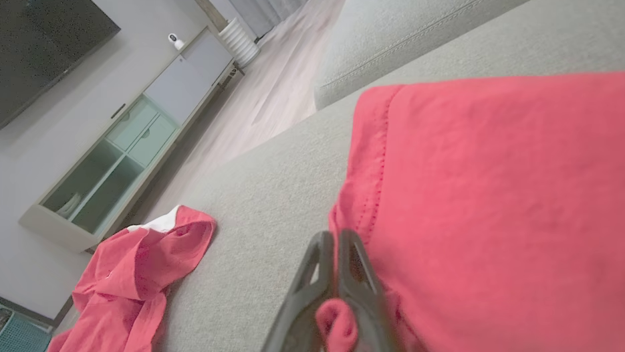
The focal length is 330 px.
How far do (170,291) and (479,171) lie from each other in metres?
0.299

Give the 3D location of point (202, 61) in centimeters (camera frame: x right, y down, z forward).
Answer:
(-89.5, -92.4, 285.6)

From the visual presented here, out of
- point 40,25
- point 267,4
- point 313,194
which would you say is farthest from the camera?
point 267,4

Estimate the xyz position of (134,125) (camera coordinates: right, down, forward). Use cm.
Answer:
(-115.7, -32.1, 224.7)

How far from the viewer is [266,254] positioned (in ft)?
0.795

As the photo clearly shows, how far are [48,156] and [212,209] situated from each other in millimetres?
2269

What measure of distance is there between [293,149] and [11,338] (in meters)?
2.213

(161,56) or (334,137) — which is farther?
(161,56)

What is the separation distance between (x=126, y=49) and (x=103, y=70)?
0.300 m

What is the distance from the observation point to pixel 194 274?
0.303 meters

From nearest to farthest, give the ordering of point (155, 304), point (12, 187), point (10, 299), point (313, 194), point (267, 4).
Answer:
point (313, 194)
point (155, 304)
point (10, 299)
point (12, 187)
point (267, 4)

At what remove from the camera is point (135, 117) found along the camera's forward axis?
2.273m

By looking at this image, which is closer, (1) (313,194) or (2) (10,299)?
(1) (313,194)

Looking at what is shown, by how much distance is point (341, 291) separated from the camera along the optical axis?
7.9cm

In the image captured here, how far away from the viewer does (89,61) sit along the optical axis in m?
2.499

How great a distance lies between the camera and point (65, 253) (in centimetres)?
197.5

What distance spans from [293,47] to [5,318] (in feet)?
8.001

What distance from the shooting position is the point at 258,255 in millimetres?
249

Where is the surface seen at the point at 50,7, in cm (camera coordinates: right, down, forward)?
(-171.5, -110.1, 231.6)

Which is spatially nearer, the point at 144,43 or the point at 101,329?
the point at 101,329

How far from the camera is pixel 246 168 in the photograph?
419mm

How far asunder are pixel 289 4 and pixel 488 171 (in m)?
4.071

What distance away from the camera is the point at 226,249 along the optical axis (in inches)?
11.42
